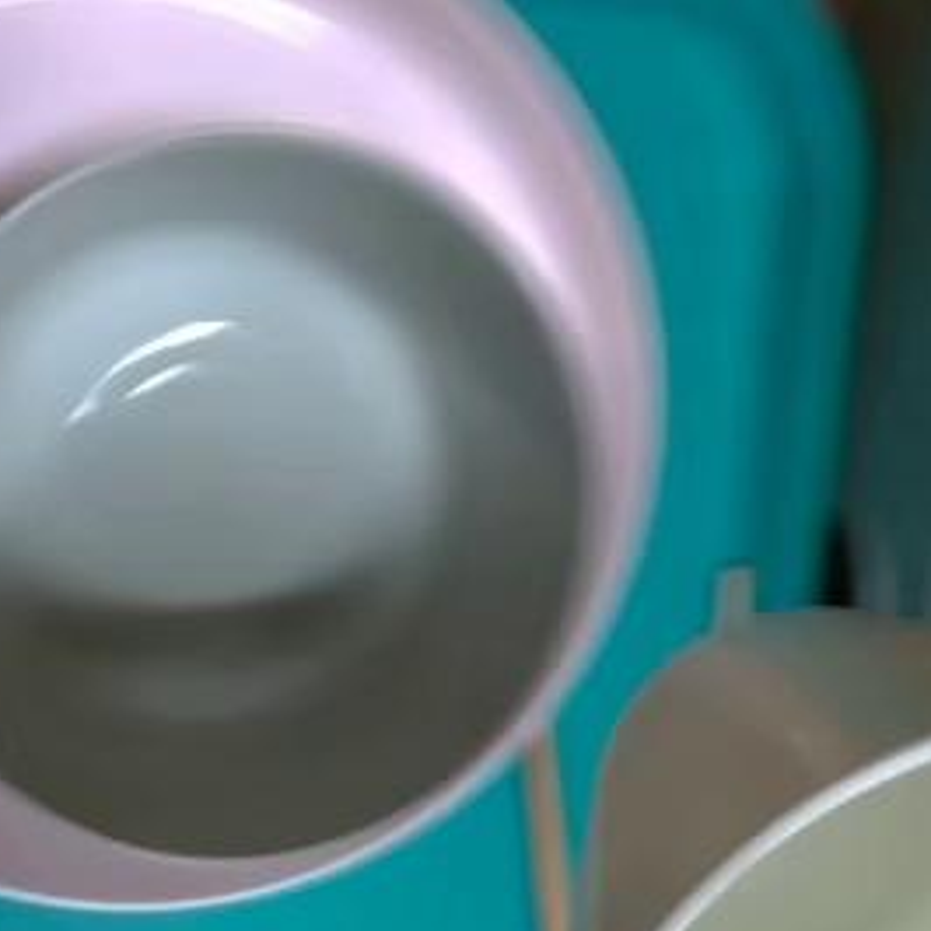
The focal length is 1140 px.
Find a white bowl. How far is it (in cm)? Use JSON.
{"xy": [229, 467], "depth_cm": 22.7}
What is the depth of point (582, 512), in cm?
23.6
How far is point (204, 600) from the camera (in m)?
0.23
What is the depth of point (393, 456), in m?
0.24
